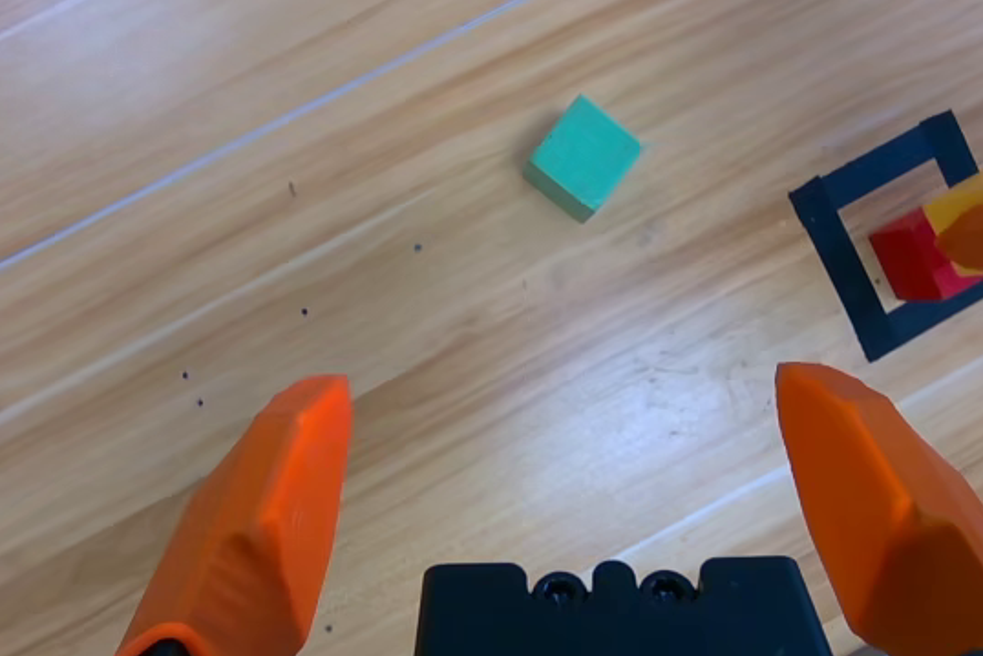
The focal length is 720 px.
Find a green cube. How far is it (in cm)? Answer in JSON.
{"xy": [581, 156], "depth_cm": 33.6}
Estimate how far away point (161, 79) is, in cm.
36.1
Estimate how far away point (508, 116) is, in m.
0.37
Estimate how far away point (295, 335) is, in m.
0.37
